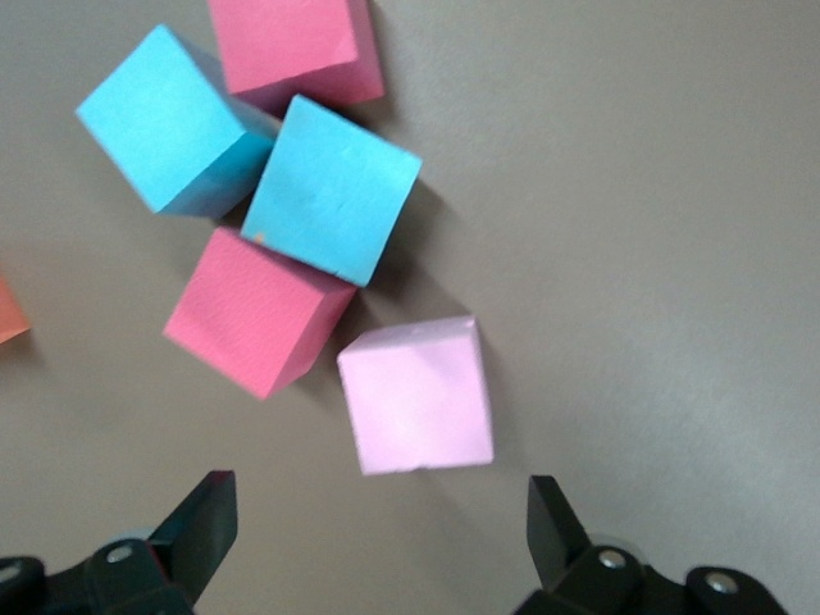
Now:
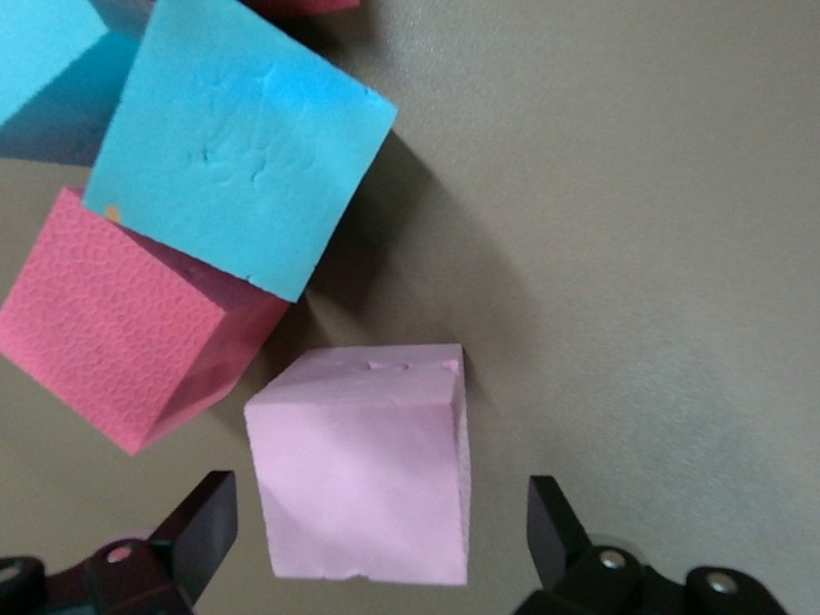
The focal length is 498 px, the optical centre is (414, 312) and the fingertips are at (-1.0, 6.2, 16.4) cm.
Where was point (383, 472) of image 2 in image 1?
[432, 388]
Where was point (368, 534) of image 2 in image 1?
[426, 433]
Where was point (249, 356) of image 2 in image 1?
[325, 339]
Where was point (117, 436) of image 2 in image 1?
[252, 388]
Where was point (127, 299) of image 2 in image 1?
[258, 295]
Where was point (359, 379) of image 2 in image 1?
[408, 336]
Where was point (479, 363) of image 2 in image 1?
[487, 327]
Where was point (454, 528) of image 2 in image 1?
[481, 422]
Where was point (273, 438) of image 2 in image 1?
[359, 374]
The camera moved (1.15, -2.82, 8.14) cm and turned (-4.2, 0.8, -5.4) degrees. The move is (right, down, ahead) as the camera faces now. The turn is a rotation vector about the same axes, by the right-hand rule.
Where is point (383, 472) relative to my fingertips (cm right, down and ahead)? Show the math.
In image 1: (432, 388)
Lens distortion: small
With the camera's turn undone = (432, 388) rotated by (4.2, -0.8, 5.4) degrees = (419, 352)
Disparity in y = 352 - 472 = -120 px
Pixels from centre = 352 - 312 = 40 px
Depth = (focal length * move down - pixels from centre * move ahead) / disparity = (498 * (-2.82) - 40 * 8.14) / (-120) = (-1404.36 - 325.6) / (-120) = -1729.96 / (-120) = 14.4 cm
Right of the camera = (x - centre x) * depth / focal length = (383 - 414) * 14.4 / 498 = -0.9 cm
Down from the camera = (y - centre y) * depth / focal length = (472 - 312) * 14.4 / 498 = 4.6 cm
From the fingertips = (right, down, depth) - fingertips = (-0.9, 4.6, 14.4) - (-1.0, 6.2, 16.4) = (0.1, -1.6, -2.0) cm
If I closed now, would that point be between the fingertips? maybe
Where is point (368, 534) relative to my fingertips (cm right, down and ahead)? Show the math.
In image 1: (426, 433)
Lens distortion: small
With the camera's turn undone = (426, 433) rotated by (4.2, -0.8, 5.4) degrees = (409, 395)
Disparity in y = 395 - 534 = -139 px
Pixels from centre = 395 - 312 = 83 px
Depth = (focal length * move down - pixels from centre * move ahead) / disparity = (498 * (-2.82) - 83 * 8.14) / (-139) = (-1404.36 - 675.62) / (-139) = -2079.98 / (-139) = 15.0 cm
Right of the camera = (x - centre x) * depth / focal length = (368 - 414) * 15.0 / 498 = -1.4 cm
Down from the camera = (y - centre y) * depth / focal length = (534 - 312) * 15.0 / 498 = 6.7 cm
From the fingertips = (right, down, depth) - fingertips = (-1.4, 6.7, 15.0) - (-1.0, 6.2, 16.4) = (-0.4, 0.5, -1.4) cm
If I closed now, would that point be between the fingertips? yes
